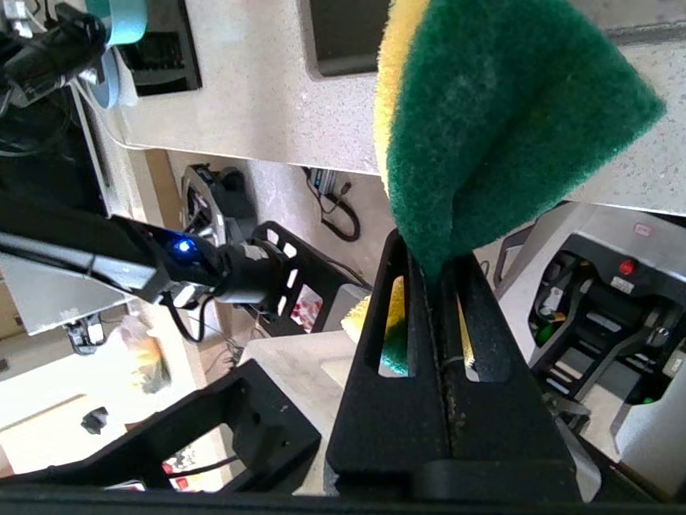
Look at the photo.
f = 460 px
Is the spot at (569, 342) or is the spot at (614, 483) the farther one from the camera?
The spot at (569, 342) is the farther one.
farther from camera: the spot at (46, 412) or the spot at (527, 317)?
The spot at (46, 412) is further away.
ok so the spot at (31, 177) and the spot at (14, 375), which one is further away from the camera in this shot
the spot at (14, 375)
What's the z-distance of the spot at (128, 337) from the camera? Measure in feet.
The spot at (128, 337) sits about 5.4 feet away.
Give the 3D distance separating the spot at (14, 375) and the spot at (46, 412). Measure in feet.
Roughly 1.2 feet.
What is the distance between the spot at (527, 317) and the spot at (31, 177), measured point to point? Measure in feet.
That's roughly 4.4 feet.
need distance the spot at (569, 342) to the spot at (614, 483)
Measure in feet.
It's about 2.2 feet.
